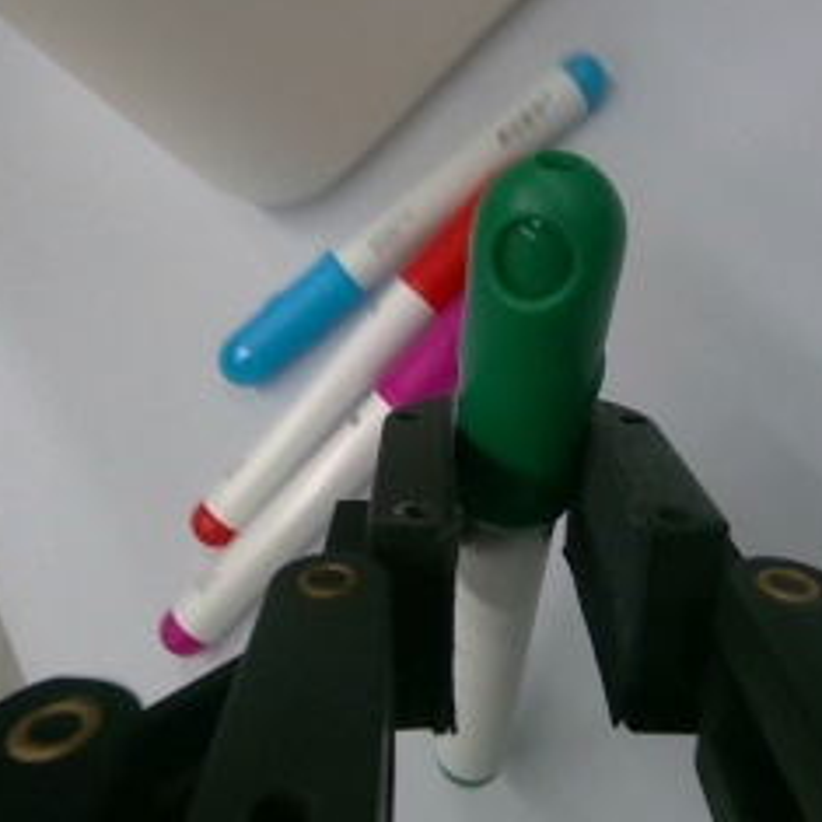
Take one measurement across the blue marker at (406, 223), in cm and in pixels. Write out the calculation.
Actual size ≈ 13.6 cm
Edges: (225, 376), (598, 64)
Size in the image = sqrt((598 - 225)^2 + (376 - 64)^2) = 486 px
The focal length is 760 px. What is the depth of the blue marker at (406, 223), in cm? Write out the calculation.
Distance = focal length * actual size / size in the image = 760 * 13.6 / 486 = 21.3 cm
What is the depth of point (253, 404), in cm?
23.0
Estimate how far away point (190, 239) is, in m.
0.258
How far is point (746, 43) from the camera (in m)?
0.204
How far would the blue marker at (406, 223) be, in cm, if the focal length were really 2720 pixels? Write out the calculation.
Distance = focal length * actual size / size in the image = 2720 * 13.6 / 486 = 76.1 cm
